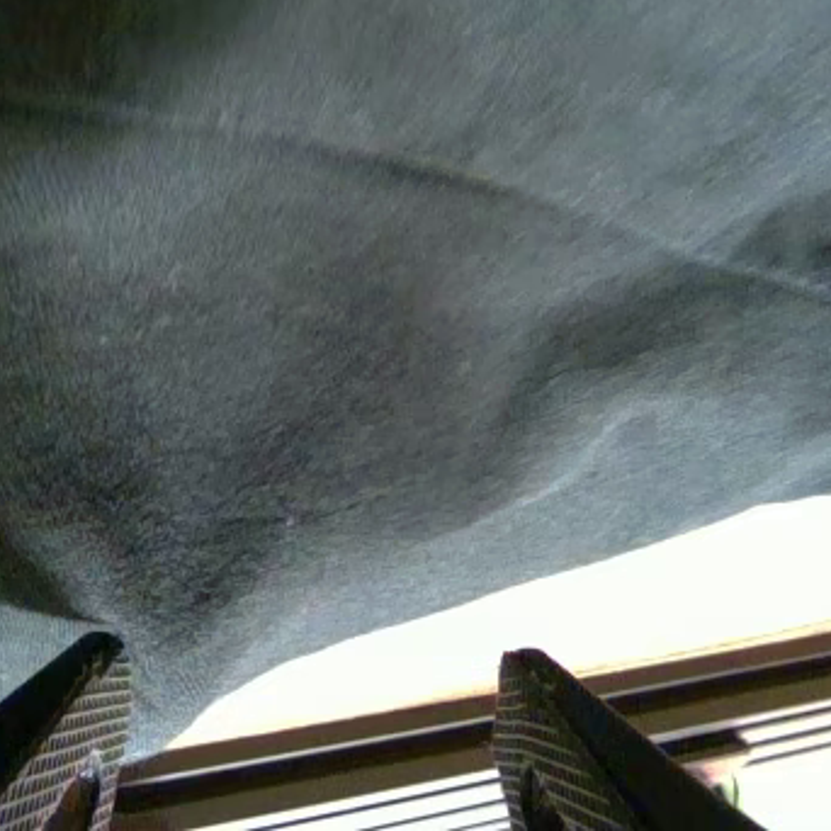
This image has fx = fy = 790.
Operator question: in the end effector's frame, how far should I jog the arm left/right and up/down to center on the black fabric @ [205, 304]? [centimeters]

Left 1.3 cm and up 3.9 cm.

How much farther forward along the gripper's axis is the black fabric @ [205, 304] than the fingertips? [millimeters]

22 mm.

